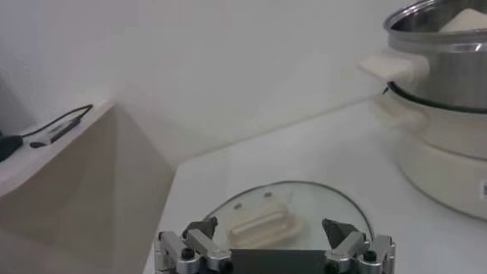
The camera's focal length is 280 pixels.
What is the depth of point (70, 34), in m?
0.558
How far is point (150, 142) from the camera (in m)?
0.689
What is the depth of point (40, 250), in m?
0.814
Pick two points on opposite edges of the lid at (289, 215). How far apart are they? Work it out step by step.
Physical size ≈ 25.6 cm
Endpoints: (208, 215), (363, 215)
Apparent size = 363 - 208 = 155 px
